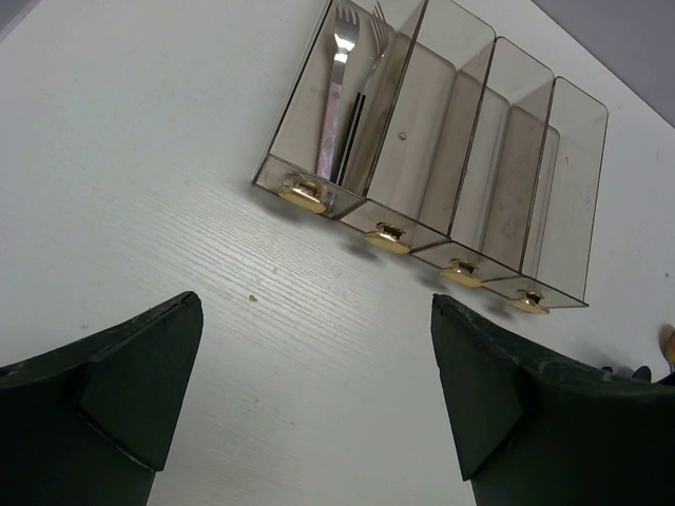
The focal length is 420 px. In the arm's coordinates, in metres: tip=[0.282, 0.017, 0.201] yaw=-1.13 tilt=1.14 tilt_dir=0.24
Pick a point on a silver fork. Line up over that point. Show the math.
Silver fork: pixel (350, 23)
Where the gripper would land: (228, 326)
Gap right in the image ≈ 0.090 m
Gap up in the image ≈ 0.277 m
Image right, in the arm's axes = (cos(yaw), sin(yaw)) = (cos(-1.13), sin(-1.13)) = (0.427, -0.904)
Image up, in the arm's axes = (-sin(yaw), cos(yaw)) = (0.904, 0.427)
Move = gap right · image right + gap up · image up = 0.090 · (0.427, -0.904) + 0.277 · (0.904, 0.427) = (0.289, 0.037) m
Target = tip + move = (0.282, 0.017) + (0.289, 0.037) = (0.571, 0.054) m
Length of the move = √(0.289² + 0.037²) = 0.291 m
Lined up already (within 0.02 m)? 0.291 ≥ 0.02, so no
